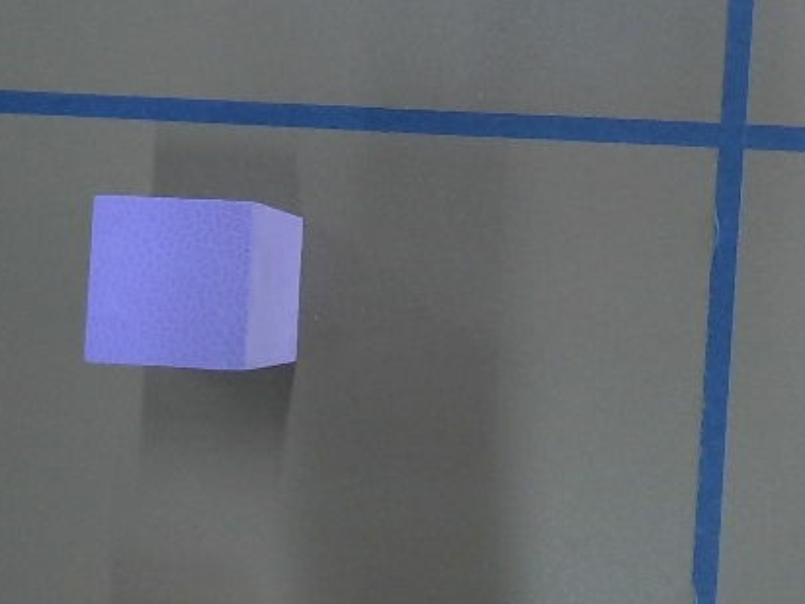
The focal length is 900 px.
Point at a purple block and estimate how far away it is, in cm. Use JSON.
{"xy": [190, 276], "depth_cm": 32.1}
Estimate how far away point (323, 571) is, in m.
0.38
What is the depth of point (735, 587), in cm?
36.1
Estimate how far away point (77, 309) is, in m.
0.39
